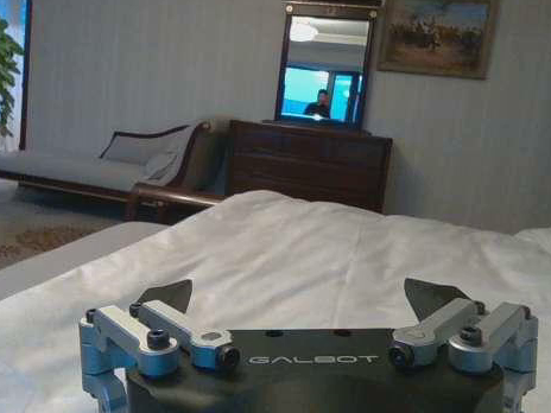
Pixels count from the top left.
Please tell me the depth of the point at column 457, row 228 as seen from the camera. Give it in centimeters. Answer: ~165 centimeters
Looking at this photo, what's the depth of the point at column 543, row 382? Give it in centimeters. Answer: ~68 centimeters
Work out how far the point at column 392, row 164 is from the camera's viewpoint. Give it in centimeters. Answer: ~360 centimeters
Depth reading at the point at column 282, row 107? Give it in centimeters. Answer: ~367 centimeters
